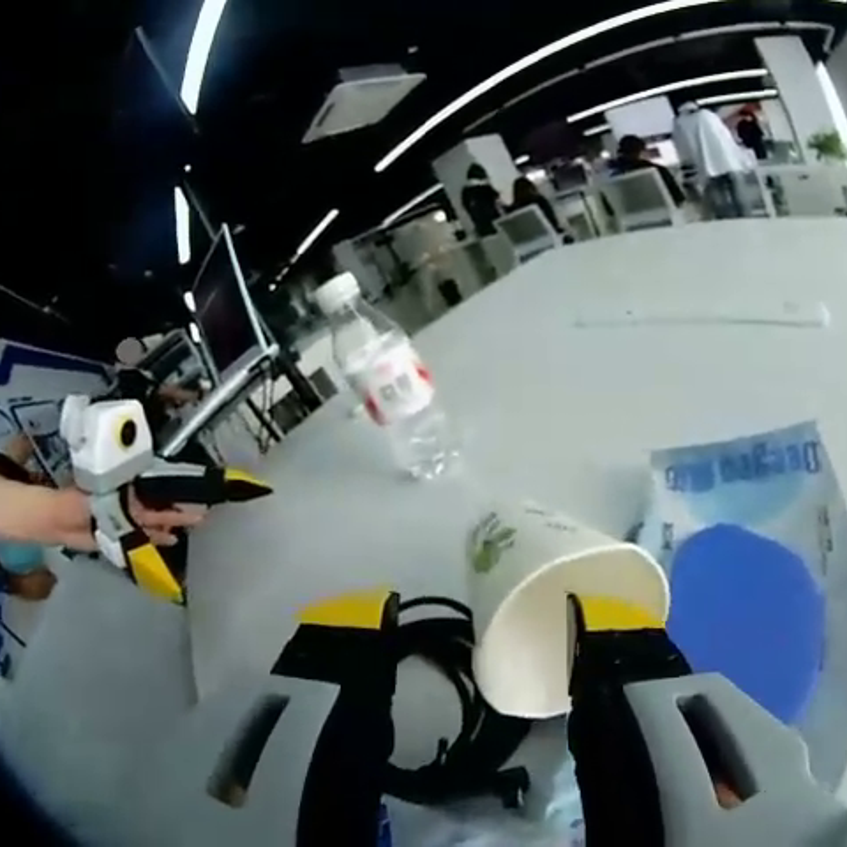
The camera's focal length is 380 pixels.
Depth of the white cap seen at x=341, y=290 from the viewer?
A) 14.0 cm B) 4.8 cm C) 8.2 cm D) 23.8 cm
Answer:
D
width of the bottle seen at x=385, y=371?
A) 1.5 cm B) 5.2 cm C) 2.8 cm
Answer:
B
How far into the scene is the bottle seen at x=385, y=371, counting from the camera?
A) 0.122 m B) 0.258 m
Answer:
B
